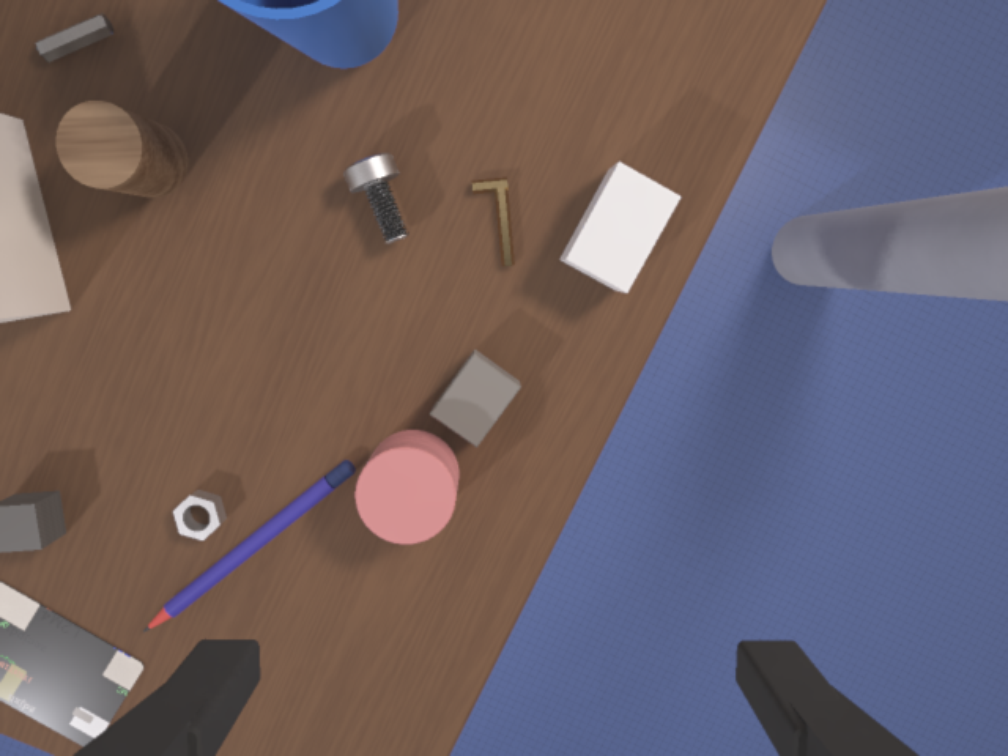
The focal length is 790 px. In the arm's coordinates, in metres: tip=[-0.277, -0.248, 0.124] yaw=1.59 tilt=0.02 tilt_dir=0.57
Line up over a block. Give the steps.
Block: pixel (476, 399)
Spot straight below the gripper: (494, 413)
Error right in the image ≈ -0.008 m
Error up in the image ≈ 0.006 m
Image right, in the arm's axes = (cos(yaw), sin(yaw)) = (cos(1.59), sin(1.59)) = (-0.019, 1.000)
Image up, in the arm's axes = (-sin(yaw), cos(yaw)) = (-1.000, -0.019)
Move = error right · image right + error up · image up = -0.008 · (-0.019, 1.000) + 0.006 · (-1.000, -0.019) = (-0.006, -0.008) m
Goal = tip + move = (-0.277, -0.248) + (-0.006, -0.008) = (-0.283, -0.256) m
Distance to move = √((-0.006)² + (-0.008)²) = 0.010 m
Lined up before moving (within 0.02 m)? 0.010 < 0.02, so yes
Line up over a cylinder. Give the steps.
Cylinder: pixel (408, 487)
Spot straight below the gripper: (494, 413)
Error right in the image ≈ -0.037 m
Error up in the image ≈ -0.028 m
Image right, in the arm's axes = (cos(yaw), sin(yaw)) = (cos(1.59), sin(1.59)) = (-0.019, 1.000)
Image up, in the arm's axes = (-sin(yaw), cos(yaw)) = (-1.000, -0.019)
Move = error right · image right + error up · image up = -0.037 · (-0.019, 1.000) + (-0.028) · (-1.000, -0.019) = (0.029, -0.036) m
Goal = tip + move = (-0.277, -0.248) + (0.029, -0.036) = (-0.248, -0.284) m
Distance to move = √(0.029² + (-0.036)²) = 0.046 m
Lined up before moving (within 0.02 m)? 0.046 ≥ 0.02, so no
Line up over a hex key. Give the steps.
Hex key: pixel (501, 214)
Spot straight below the gripper: (494, 413)
Error right in the image ≈ 0.004 m
Error up in the image ≈ 0.088 m
Image right, in the arm's axes = (cos(yaw), sin(yaw)) = (cos(1.59), sin(1.59)) = (-0.019, 1.000)
Image up, in the arm's axes = (-sin(yaw), cos(yaw)) = (-1.000, -0.019)
Move = error right · image right + error up · image up = 0.004 · (-0.019, 1.000) + 0.088 · (-1.000, -0.019) = (-0.088, 0.002) m
Goal = tip + move = (-0.277, -0.248) + (-0.088, 0.002) = (-0.365, -0.246) m
Distance to move = √((-0.088)² + 0.002²) = 0.088 m
Lined up before moving (within 0.02 m)? 0.088 ≥ 0.02, so no
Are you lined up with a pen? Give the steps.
Pen: pixel (254, 542)
Spot straight below the gripper: (494, 413)
Error right in the image ≈ -0.112 m
Error up in the image ≈ -0.064 m
Image right, in the arm's axes = (cos(yaw), sin(yaw)) = (cos(1.59), sin(1.59)) = (-0.019, 1.000)
Image up, in the arm's axes = (-sin(yaw), cos(yaw)) = (-1.000, -0.019)
Move = error right · image right + error up · image up = -0.112 · (-0.019, 1.000) + (-0.064) · (-1.000, -0.019) = (0.066, -0.111) m
Goal = tip + move = (-0.277, -0.248) + (0.066, -0.111) = (-0.211, -0.359) m
Distance to move = √(0.066² + (-0.111)²) = 0.129 m
Lined up (within 0.02 m)? 0.129 ≥ 0.02, so no
